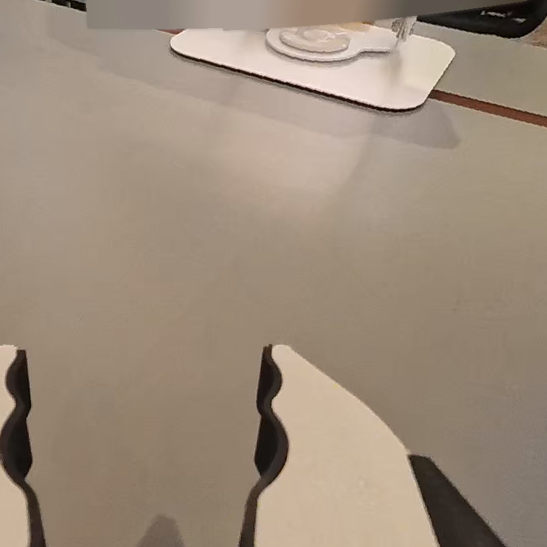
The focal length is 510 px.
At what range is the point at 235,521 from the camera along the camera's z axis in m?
0.176

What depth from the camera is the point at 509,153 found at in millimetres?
442

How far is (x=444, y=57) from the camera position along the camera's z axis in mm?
560

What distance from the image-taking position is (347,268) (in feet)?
1.005

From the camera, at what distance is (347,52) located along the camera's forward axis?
525 mm

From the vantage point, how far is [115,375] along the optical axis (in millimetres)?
216

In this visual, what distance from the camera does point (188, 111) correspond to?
0.422m
